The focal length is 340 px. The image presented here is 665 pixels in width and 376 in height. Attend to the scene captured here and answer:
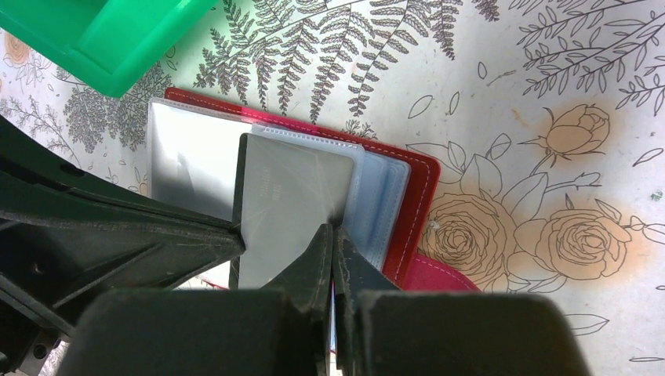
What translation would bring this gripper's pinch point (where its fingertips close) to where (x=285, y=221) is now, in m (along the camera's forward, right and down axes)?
(0.007, -0.022, -0.005)

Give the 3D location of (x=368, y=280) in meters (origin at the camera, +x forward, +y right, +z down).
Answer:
(0.086, 0.008, 0.023)

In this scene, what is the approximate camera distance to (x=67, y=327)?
5.77 inches

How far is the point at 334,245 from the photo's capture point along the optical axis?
0.118m

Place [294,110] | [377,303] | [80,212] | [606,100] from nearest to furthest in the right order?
[377,303]
[606,100]
[80,212]
[294,110]

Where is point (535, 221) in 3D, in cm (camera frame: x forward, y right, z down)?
(12.5, 7.5, 1.1)

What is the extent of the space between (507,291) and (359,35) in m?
0.123

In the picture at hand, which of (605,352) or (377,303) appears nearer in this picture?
(377,303)

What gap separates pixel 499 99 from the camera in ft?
0.415

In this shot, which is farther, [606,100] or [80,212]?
[80,212]

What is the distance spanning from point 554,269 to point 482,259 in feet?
0.080

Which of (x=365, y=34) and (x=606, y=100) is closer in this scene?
(x=606, y=100)

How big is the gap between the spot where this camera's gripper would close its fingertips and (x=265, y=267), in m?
0.042

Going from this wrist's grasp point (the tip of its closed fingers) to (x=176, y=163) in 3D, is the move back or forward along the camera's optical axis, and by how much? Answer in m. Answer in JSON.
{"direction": "forward", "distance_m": 0.024}

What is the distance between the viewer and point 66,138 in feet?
0.842

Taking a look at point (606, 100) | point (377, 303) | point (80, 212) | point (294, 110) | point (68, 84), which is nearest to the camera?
point (377, 303)

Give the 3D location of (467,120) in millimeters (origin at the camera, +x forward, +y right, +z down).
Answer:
(132, 52, -28)

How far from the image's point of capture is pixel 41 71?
0.859 feet

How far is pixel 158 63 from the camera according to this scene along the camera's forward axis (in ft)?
0.672

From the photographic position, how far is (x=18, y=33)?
15.3 cm

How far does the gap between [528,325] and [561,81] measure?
0.117 meters

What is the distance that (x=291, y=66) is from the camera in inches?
6.46

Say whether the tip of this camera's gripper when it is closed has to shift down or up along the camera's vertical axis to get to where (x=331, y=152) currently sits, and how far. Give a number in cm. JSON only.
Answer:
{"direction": "up", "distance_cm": 3.5}

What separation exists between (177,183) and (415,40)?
0.135m

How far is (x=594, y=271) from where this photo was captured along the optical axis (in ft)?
0.390

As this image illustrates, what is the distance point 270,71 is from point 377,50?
56mm
